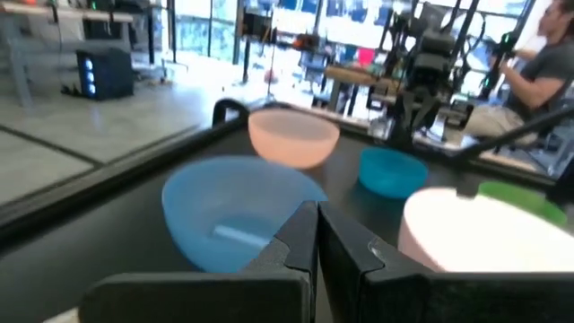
**Question:** From fingertips to the blue bowl @ (231, 196), what's the distance? Round it.
**Answer:** ~0.28 metres

**Question:** How far forward must the end effector still travel before its fingertips draw even with the pink bowl @ (308, 144)? Round it.
**Answer:** ~0.36 metres

